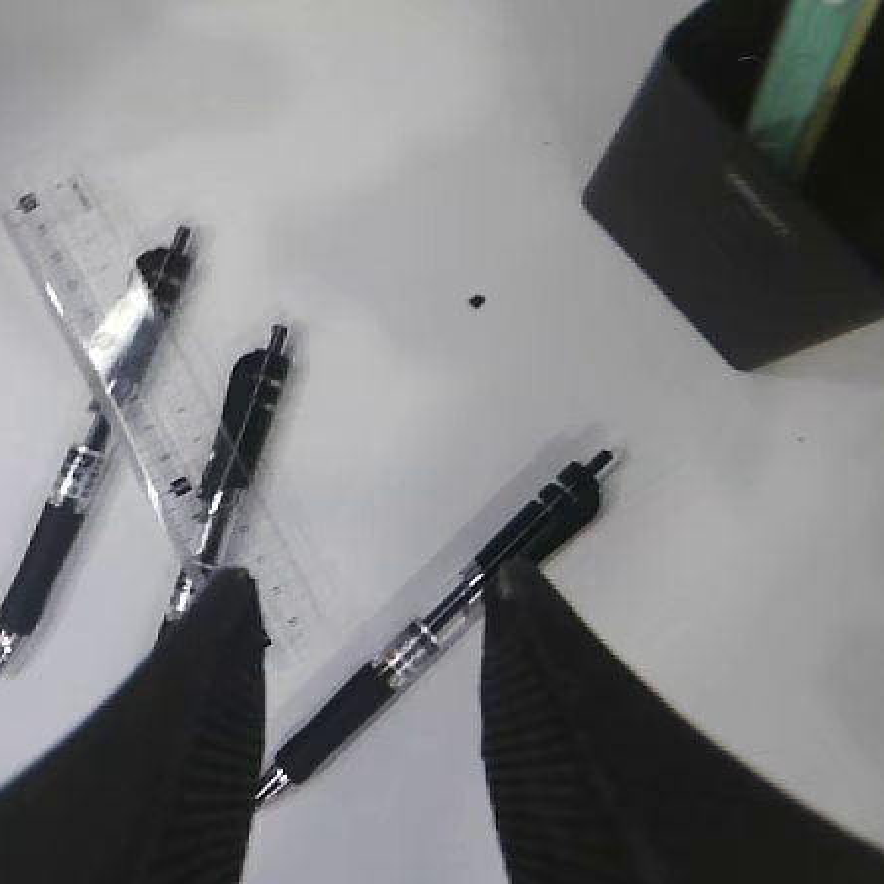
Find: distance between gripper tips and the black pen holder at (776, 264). Approximately 15cm
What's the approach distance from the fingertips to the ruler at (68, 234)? Approximately 20cm
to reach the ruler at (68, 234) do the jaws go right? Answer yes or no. No
